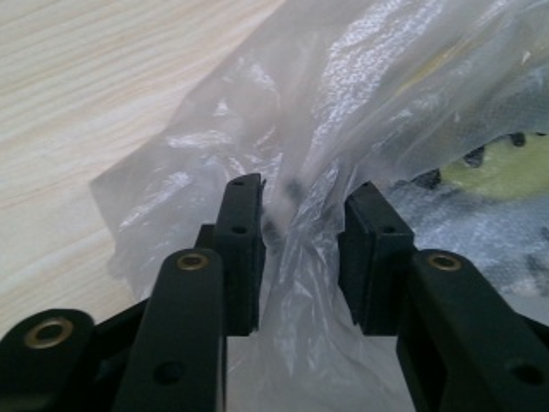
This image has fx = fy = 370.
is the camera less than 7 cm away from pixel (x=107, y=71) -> no
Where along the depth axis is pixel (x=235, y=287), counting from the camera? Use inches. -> about 3 in
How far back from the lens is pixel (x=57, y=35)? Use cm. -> about 19 cm
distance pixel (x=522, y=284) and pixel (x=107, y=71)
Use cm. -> about 22 cm
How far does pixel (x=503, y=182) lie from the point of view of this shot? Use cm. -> about 18 cm
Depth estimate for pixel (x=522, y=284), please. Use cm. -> about 17 cm
